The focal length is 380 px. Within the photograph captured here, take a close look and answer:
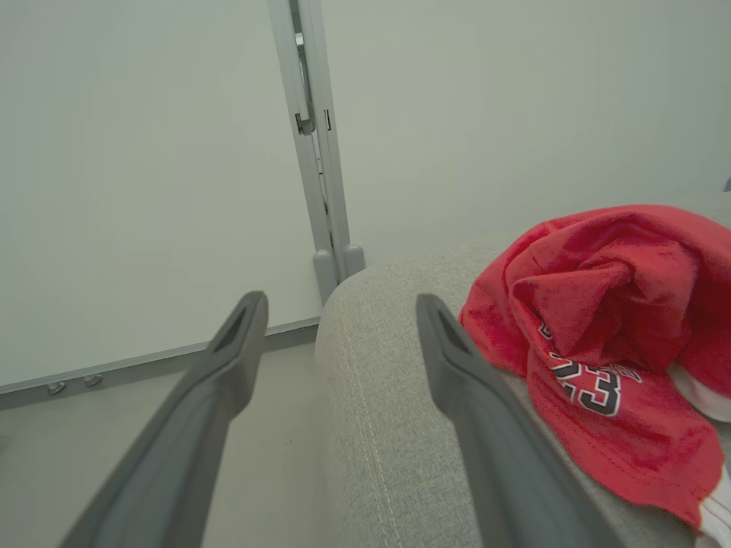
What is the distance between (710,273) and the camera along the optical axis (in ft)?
0.57

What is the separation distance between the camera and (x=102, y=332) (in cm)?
72.2

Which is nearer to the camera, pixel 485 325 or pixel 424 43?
pixel 485 325

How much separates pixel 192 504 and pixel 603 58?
3.044ft

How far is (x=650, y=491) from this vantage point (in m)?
0.17

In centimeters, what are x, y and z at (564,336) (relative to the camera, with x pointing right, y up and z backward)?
(10.3, -3.3, -20.5)

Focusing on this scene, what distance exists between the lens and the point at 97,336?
72.3cm

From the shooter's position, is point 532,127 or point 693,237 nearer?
point 693,237

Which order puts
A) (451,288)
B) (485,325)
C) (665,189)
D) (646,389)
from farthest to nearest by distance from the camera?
(665,189), (451,288), (485,325), (646,389)

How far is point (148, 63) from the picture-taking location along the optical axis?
1.811 feet

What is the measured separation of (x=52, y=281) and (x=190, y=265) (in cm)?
26.5

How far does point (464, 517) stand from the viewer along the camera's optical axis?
19.2 centimetres

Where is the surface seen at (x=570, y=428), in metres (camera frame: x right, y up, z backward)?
(0.108, -0.082, -0.206)

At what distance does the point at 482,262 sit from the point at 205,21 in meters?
0.55

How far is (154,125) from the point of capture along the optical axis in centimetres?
59.2

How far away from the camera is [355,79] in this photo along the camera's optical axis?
63.9cm

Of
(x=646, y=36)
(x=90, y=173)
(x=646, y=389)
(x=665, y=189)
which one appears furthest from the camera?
(x=665, y=189)

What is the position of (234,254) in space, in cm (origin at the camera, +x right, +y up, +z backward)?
(-26.1, 3.9, -72.4)

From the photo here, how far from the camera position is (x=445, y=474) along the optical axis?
8.37 inches

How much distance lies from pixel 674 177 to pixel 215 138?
3.238 ft

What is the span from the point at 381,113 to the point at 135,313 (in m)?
0.63

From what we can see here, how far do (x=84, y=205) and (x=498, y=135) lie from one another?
78.2 centimetres

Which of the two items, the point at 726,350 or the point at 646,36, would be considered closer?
the point at 726,350
